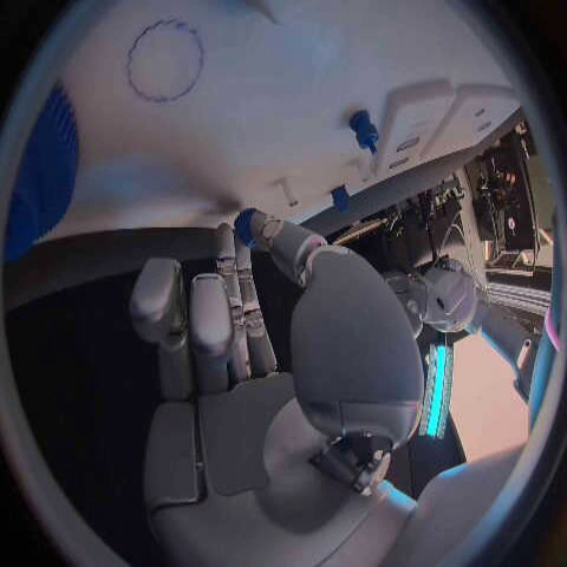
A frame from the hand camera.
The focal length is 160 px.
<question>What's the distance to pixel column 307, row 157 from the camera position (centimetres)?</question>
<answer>10.1 cm</answer>
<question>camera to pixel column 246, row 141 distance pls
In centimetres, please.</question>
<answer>6.8 cm</answer>
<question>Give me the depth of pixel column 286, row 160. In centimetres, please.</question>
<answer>9.6 cm</answer>
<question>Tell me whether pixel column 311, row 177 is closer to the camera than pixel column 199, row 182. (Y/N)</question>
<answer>N</answer>
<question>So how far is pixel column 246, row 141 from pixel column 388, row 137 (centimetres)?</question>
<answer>10.6 cm</answer>
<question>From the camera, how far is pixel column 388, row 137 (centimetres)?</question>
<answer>8.5 cm</answer>
